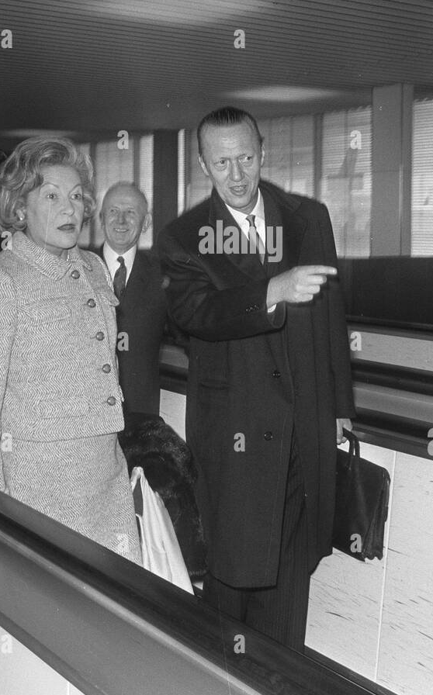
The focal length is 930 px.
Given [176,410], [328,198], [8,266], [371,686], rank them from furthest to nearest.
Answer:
[328,198] → [176,410] → [371,686] → [8,266]

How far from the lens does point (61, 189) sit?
1.93 meters

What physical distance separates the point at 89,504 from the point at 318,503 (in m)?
0.66

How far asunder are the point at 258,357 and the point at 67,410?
22.9 inches

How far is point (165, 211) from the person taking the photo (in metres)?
18.1

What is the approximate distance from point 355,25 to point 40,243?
25.2ft

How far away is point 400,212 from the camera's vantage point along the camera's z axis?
1302 cm

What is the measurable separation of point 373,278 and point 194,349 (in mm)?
5960

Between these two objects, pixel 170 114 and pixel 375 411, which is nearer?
pixel 375 411

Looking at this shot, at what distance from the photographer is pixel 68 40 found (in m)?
9.55

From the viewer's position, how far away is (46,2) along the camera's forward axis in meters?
7.98

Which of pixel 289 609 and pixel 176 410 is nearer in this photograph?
pixel 289 609

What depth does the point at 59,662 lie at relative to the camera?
135 centimetres

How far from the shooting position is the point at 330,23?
8.79m

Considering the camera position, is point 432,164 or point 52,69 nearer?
point 52,69

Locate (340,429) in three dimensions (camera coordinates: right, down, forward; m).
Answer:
(0.34, 0.22, 2.57)

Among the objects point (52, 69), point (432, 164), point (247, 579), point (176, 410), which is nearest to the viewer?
point (247, 579)

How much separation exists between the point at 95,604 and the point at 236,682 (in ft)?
0.97

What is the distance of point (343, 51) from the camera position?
1016 cm

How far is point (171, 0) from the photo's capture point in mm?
8000

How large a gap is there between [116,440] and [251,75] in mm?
10247

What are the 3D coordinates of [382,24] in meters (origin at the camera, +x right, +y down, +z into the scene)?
(1.63, -3.17, 8.86)

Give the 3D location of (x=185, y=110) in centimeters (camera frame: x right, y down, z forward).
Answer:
(-49, -377, 1456)
